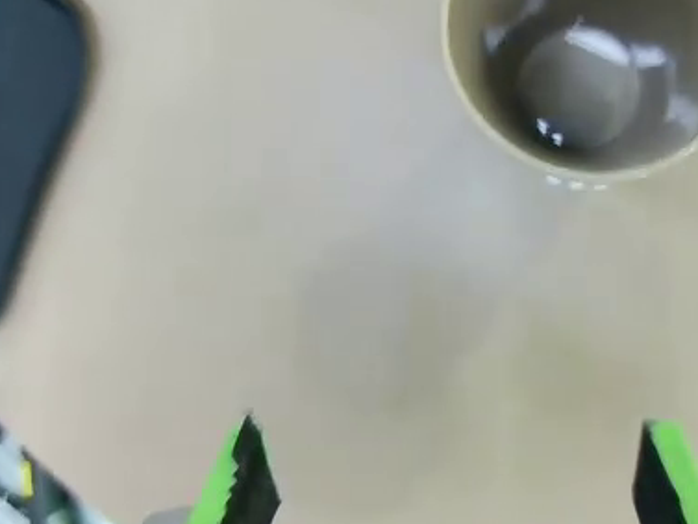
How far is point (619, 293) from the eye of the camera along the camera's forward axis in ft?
1.07

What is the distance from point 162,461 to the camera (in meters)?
0.43

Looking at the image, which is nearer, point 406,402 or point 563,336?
point 563,336

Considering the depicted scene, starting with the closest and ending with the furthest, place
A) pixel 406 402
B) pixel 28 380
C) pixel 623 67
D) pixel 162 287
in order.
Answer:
pixel 623 67
pixel 406 402
pixel 162 287
pixel 28 380

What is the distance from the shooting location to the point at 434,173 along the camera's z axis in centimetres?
34.7

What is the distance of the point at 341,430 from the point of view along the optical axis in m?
0.39

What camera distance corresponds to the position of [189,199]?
0.39 metres

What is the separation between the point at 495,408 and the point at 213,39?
26.3cm

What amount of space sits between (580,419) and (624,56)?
194 millimetres

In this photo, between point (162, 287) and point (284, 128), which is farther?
point (162, 287)

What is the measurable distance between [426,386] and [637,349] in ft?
0.38

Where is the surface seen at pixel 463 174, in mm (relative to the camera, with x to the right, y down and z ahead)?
(59, -45, 342)

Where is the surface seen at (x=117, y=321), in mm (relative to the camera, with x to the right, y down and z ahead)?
(-151, 38, 422)

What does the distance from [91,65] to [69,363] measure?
200mm

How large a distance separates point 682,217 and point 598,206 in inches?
1.73

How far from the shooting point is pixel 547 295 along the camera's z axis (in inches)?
13.35

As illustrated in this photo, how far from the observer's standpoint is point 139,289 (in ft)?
1.35

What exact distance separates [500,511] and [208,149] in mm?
270

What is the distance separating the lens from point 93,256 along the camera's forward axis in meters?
0.42

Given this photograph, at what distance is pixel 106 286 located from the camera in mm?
421

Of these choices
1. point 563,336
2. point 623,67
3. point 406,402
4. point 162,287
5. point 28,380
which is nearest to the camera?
point 623,67

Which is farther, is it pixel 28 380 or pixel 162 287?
pixel 28 380

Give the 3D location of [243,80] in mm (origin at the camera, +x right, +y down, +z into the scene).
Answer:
(-61, -102, 372)
